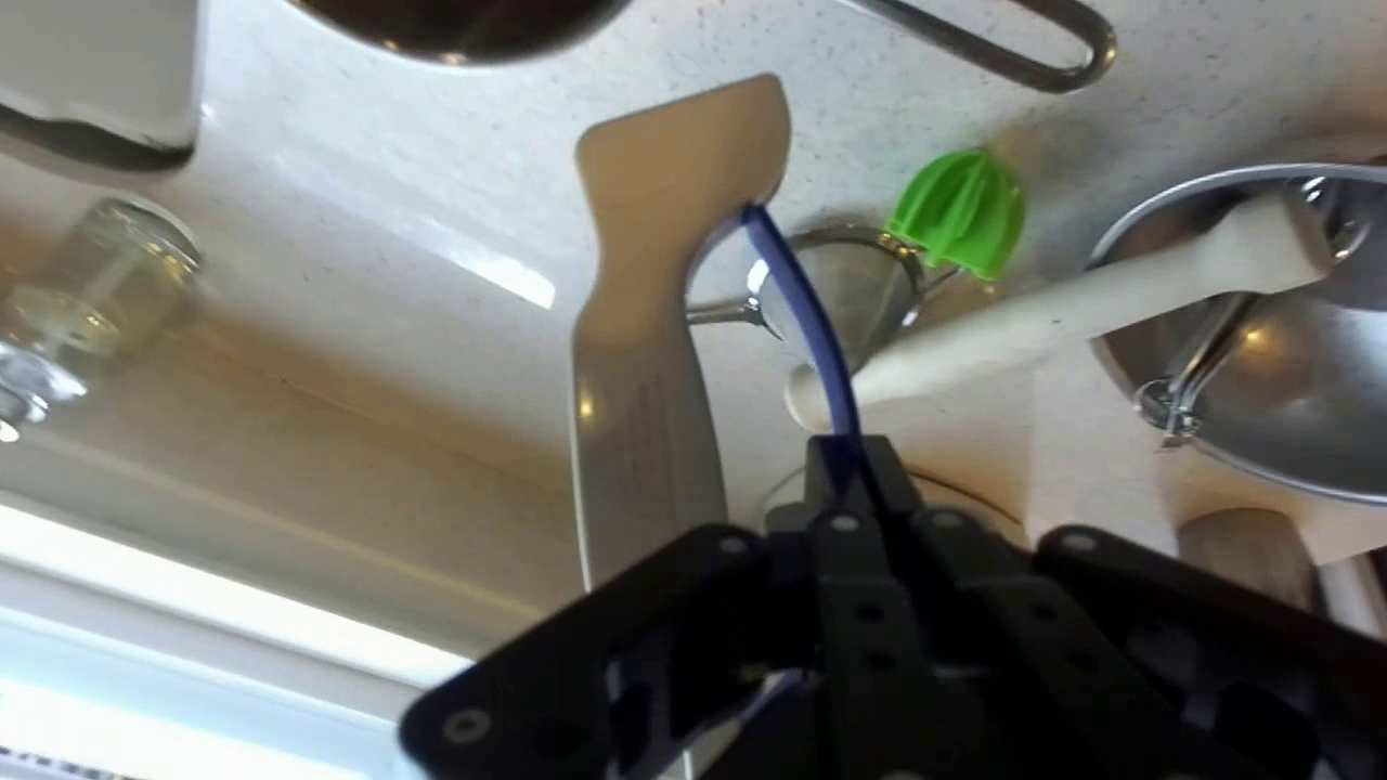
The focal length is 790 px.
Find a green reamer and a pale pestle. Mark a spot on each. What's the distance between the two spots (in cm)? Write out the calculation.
Green reamer: pixel (962, 211), depth ~ 35.8 cm
Pale pestle: pixel (1074, 309), depth ~ 37.3 cm
Gap in the image plane ~ 7.1 cm
Depth gap = 37.3 - 35.8 = 1.5 cm
Straight-line distance = sqrt(gap in the image plane**2 + depth gap**2) = sqrt(7.1**2 + 1.5**2) = 7.3 cm
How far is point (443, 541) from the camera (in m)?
0.643
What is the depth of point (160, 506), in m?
0.548
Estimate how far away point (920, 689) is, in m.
0.081
